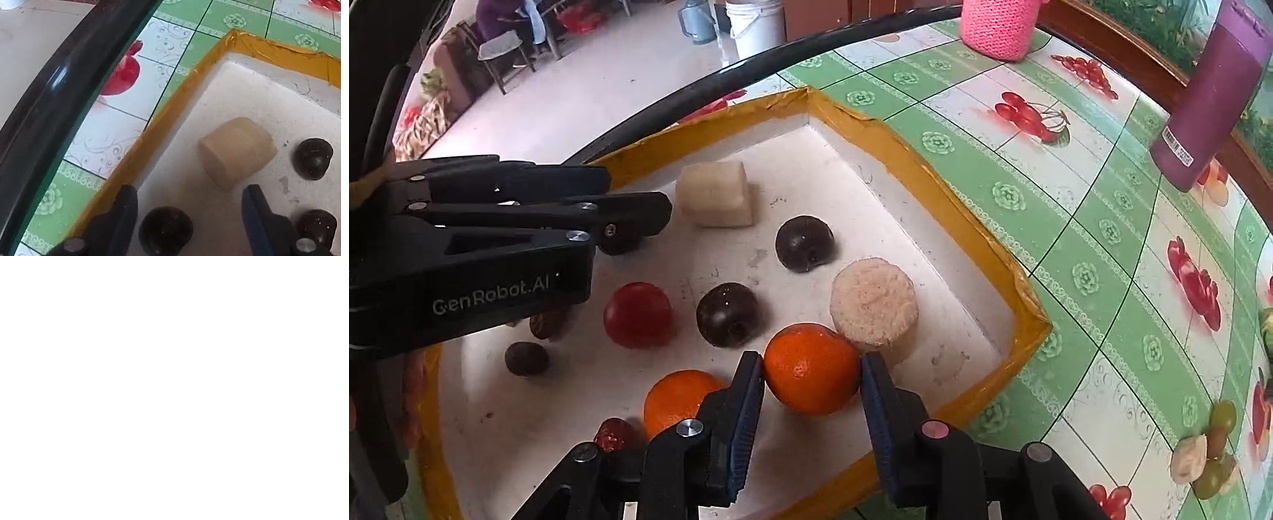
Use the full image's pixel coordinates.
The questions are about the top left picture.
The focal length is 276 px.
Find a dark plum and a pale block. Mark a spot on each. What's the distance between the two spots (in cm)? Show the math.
Dark plum: pixel (166, 232), depth ~ 12.4 cm
Pale block: pixel (235, 155), depth ~ 14.0 cm
Gap in the image plane ~ 5.0 cm
Depth gap = 14.0 - 12.4 = 1.6 cm
Distance = sqrt(gap in the image plane**2 + depth gap**2) = sqrt(5.0**2 + 1.6**2) = 5.2 cm
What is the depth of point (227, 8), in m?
0.243
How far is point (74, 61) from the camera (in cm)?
19.2
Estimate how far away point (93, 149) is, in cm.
16.6
